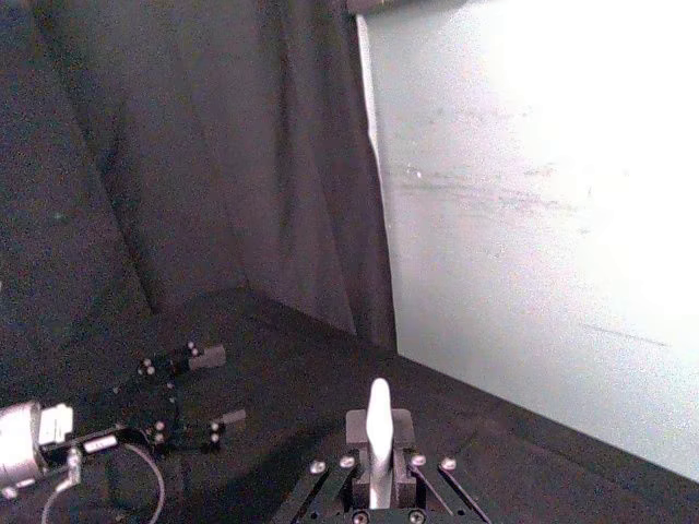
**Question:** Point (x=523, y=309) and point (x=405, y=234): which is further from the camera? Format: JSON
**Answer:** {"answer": "point (x=405, y=234)"}

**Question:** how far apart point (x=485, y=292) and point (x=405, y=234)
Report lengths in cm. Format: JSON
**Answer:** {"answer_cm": 20.5}

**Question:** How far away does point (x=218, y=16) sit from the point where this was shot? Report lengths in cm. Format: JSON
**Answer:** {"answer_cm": 72.0}

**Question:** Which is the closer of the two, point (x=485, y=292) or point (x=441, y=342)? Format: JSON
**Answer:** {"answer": "point (x=485, y=292)"}

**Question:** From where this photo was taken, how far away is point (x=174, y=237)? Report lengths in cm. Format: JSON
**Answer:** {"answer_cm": 79.5}

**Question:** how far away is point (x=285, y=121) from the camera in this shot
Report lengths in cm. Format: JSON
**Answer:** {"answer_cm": 82.0}

